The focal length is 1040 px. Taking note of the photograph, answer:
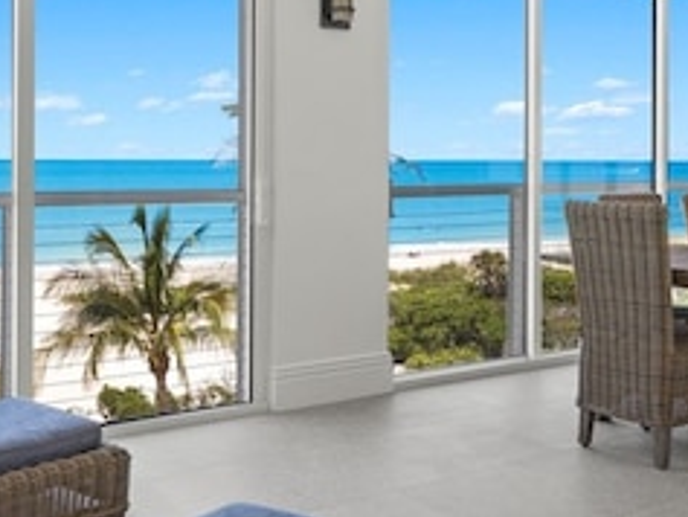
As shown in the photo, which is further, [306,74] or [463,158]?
[463,158]

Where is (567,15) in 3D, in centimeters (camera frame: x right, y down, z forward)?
(143, -156, 660)

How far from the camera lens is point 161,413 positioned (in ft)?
16.1

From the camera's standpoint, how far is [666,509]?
148 inches

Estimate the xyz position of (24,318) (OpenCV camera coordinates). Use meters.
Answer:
(-1.35, 0.25, 4.35)

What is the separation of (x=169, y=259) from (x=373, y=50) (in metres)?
1.50

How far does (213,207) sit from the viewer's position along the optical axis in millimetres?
5011

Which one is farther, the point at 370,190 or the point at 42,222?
the point at 370,190

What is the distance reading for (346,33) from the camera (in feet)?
17.0

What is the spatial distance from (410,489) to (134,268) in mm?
1717

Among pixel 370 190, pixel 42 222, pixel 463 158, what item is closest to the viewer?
pixel 42 222

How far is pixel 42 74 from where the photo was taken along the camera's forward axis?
4628mm

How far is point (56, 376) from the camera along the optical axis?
4.61 m

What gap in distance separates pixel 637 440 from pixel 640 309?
2.54 feet

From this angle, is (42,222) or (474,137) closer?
(42,222)

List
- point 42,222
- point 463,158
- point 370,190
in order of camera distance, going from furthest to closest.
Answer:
1. point 463,158
2. point 370,190
3. point 42,222

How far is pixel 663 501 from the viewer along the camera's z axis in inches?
152

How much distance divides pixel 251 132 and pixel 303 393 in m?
1.31

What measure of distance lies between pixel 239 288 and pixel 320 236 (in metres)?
0.48

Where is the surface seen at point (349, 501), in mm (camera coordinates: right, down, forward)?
(14, 855, 3800)

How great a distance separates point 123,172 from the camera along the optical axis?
188 inches

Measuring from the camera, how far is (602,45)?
7.02 m

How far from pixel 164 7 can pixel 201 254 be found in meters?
1.48
